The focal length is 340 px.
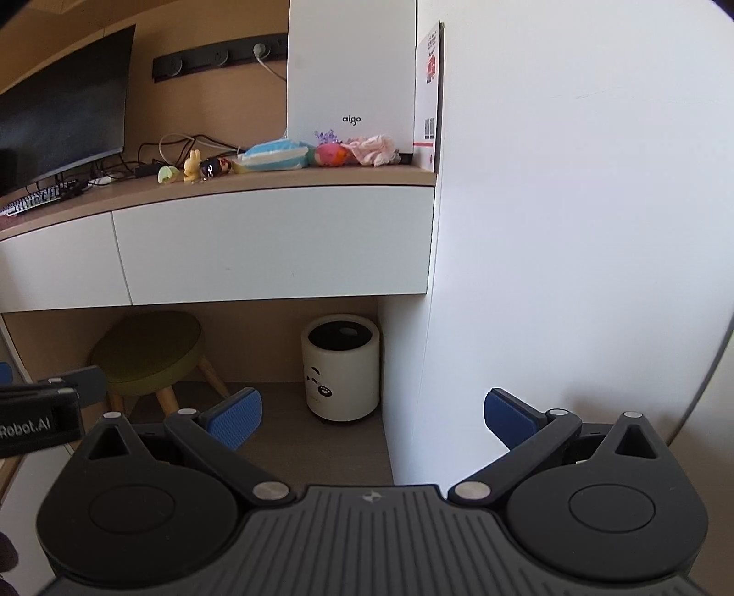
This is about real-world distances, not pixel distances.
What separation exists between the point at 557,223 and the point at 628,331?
8.4 cm

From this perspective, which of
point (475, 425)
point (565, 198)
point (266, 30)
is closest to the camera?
point (565, 198)

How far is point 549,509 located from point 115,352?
1.097 m

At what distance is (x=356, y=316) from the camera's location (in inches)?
40.42

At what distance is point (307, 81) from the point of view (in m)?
0.449

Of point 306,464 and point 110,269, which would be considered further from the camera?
point 306,464

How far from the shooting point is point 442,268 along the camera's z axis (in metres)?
0.432

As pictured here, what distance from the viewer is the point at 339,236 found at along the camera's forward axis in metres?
0.453

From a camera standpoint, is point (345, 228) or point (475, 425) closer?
point (475, 425)

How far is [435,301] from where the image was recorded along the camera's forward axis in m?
0.467

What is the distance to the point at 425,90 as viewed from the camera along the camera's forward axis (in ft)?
1.352

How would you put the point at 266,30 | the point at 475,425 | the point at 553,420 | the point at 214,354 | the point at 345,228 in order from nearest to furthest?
1. the point at 553,420
2. the point at 475,425
3. the point at 345,228
4. the point at 266,30
5. the point at 214,354

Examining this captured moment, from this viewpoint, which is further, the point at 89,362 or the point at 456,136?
the point at 89,362

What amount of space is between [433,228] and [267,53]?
2.452 feet

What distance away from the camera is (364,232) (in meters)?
0.454

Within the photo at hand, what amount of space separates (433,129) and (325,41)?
0.819ft

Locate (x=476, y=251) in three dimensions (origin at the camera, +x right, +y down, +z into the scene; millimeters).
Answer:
(101, -61, 320)

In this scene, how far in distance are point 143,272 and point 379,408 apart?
79.9 cm

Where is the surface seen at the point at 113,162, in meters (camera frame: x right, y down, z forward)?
(-0.802, -0.467, 0.755)

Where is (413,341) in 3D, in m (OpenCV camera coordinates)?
(0.071, 0.050, 0.601)

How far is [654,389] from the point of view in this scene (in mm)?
113

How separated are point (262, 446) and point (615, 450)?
101.1cm

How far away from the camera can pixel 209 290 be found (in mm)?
469
